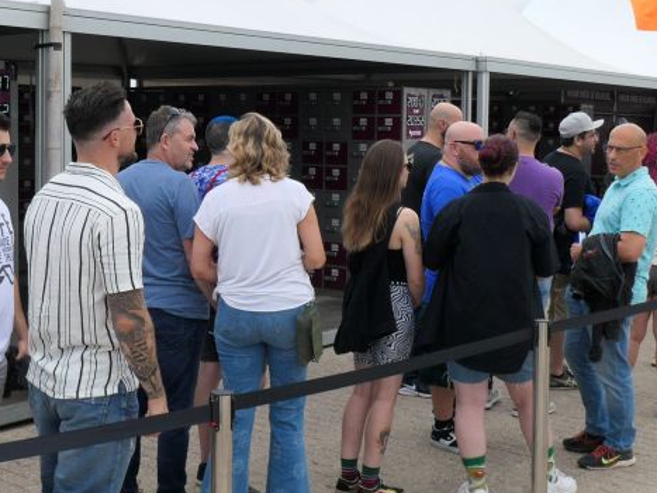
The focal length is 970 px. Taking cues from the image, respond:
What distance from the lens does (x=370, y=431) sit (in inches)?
179

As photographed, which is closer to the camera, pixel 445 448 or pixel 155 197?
pixel 155 197

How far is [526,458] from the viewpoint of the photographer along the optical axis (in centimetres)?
548

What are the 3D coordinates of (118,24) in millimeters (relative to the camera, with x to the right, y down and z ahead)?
(-1253, -1323, 5642)

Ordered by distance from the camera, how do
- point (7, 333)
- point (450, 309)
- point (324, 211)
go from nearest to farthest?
point (7, 333), point (450, 309), point (324, 211)

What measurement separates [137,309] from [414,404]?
3.84 meters

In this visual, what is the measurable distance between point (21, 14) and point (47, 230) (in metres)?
2.68

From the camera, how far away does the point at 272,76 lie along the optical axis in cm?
1116

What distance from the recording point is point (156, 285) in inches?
161

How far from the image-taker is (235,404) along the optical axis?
2.92 m

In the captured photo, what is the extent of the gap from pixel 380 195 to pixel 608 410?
188cm

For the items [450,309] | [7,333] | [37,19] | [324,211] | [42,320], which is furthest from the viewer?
[324,211]

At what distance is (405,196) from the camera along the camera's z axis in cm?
593

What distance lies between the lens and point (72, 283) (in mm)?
2923

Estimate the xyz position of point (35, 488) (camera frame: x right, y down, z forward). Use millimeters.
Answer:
(-1423, 1170, 4685)

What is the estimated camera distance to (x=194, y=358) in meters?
4.19

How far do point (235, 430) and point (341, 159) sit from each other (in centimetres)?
567

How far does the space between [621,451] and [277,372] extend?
228 centimetres

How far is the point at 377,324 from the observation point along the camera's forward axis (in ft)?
14.2

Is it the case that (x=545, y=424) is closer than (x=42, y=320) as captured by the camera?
No

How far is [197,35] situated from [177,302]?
2.69m

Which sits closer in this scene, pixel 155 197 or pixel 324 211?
pixel 155 197

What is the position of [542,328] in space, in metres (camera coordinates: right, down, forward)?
(0.85, 0.32, 3.98)
